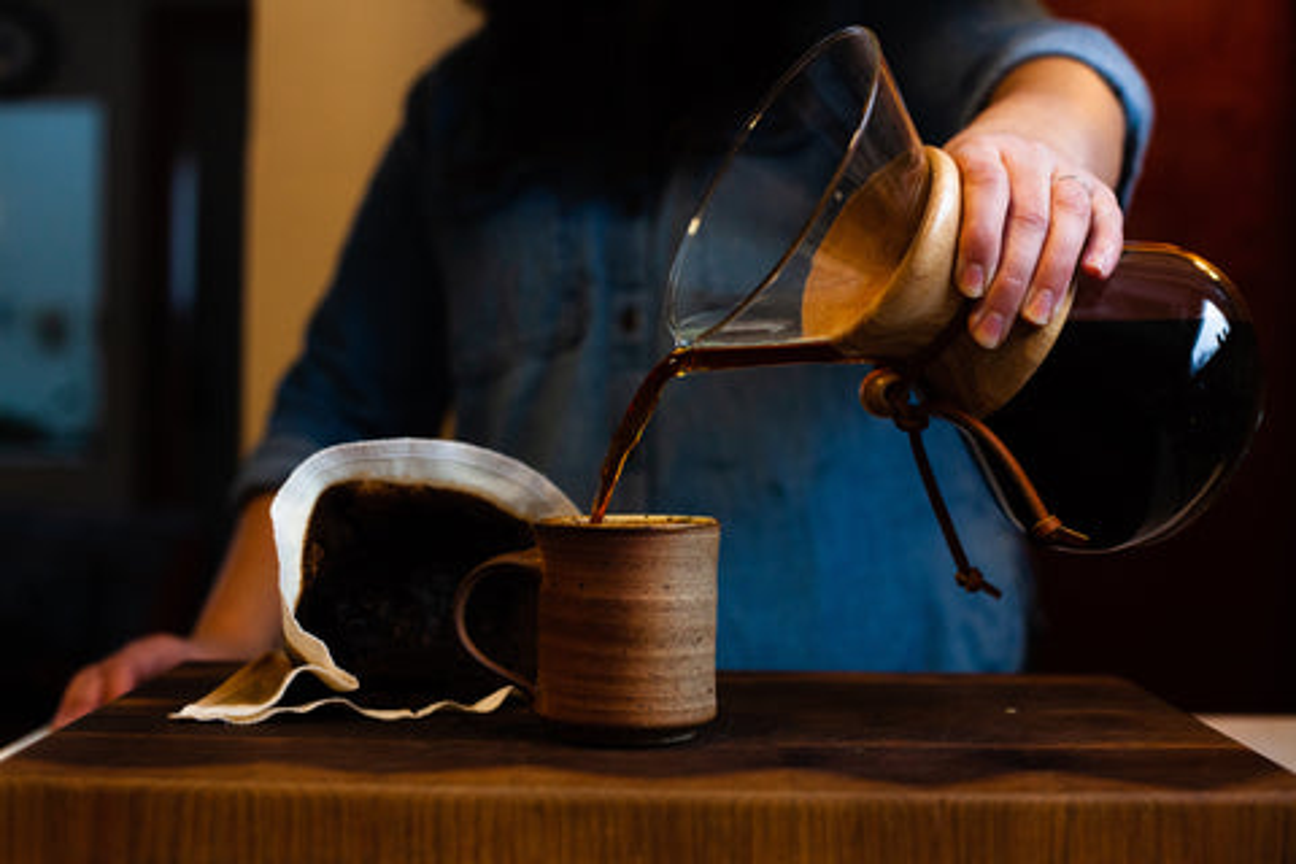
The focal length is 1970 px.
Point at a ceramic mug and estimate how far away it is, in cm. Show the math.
Position in the image: (616, 625)
Edges: (571, 517), (665, 741)
Span in pixels = sqrt((665 - 571)^2 + (741 - 517)^2) = 243 px
Real span ≈ 8.7 cm
Depth = focal length * real span / span in pixels = 1970 * 8.7 / 243 = 70.5 cm
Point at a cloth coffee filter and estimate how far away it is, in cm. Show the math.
Position in the image: (384, 579)
Edges: (260, 719), (487, 449)
Span in pixels = sqrt((487 - 260)^2 + (719 - 449)^2) = 353 px
Real span ≈ 14.2 cm
Depth = focal length * real span / span in pixels = 1970 * 14.2 / 353 = 79.2 cm
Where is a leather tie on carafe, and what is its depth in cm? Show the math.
Position in the image: (916, 419)
Edges: (892, 363), (1000, 595)
Span in pixels = sqrt((1000 - 892)^2 + (595 - 363)^2) = 256 px
Real span ≈ 9.4 cm
Depth = focal length * real span / span in pixels = 1970 * 9.4 / 256 = 72.3 cm
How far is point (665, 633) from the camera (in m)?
0.702
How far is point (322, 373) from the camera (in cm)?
112.3
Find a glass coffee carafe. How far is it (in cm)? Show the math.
Position in the image: (895, 309)
Edges: (716, 174), (1229, 471)
Span in pixels = sqrt((1229 - 716)^2 + (471 - 174)^2) = 593 px
Real span ≈ 21.5 cm
Depth = focal length * real span / span in pixels = 1970 * 21.5 / 593 = 71.4 cm
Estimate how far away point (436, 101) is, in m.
1.114
